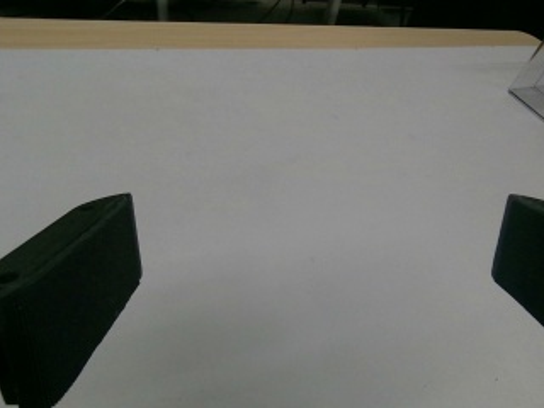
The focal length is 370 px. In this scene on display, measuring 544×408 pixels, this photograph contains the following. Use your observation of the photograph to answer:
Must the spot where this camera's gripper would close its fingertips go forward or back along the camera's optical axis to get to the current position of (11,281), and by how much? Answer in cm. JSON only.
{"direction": "back", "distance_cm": 5.1}

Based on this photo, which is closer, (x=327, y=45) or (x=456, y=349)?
(x=456, y=349)

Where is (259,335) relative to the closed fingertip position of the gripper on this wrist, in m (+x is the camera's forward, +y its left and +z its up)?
(0.059, 0.022, -0.058)

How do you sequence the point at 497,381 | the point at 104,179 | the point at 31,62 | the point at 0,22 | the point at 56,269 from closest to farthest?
the point at 56,269 → the point at 497,381 → the point at 104,179 → the point at 31,62 → the point at 0,22

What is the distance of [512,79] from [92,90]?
16.65 inches

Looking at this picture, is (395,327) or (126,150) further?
(126,150)

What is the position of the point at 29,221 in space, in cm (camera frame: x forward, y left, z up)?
(19.2, 12.2, -0.9)

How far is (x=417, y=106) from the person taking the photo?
0.327 m

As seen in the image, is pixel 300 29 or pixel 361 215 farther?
pixel 300 29

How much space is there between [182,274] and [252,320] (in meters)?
0.041

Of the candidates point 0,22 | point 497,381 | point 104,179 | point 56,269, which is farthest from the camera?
point 0,22

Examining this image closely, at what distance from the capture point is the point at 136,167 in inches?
8.95

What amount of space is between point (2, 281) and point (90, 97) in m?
0.237

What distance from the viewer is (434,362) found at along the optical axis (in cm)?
17.1

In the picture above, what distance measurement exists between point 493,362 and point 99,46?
1.238 feet

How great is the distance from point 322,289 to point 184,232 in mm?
79

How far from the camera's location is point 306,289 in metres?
0.188

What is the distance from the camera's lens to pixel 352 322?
0.590 feet

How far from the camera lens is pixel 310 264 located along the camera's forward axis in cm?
19.9

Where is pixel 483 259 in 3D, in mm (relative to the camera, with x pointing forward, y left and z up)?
(219, -130, -34)

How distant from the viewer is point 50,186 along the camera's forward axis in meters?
0.209

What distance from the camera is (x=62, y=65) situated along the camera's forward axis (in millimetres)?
284

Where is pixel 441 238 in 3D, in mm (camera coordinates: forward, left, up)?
(225, -106, -22)

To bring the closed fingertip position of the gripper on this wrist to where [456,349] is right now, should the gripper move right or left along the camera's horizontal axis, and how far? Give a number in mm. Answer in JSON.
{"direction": "right", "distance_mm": 76}

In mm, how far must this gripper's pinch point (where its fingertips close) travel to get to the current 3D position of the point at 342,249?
104

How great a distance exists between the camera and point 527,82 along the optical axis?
36.4 cm

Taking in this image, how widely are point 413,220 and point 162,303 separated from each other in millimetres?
158
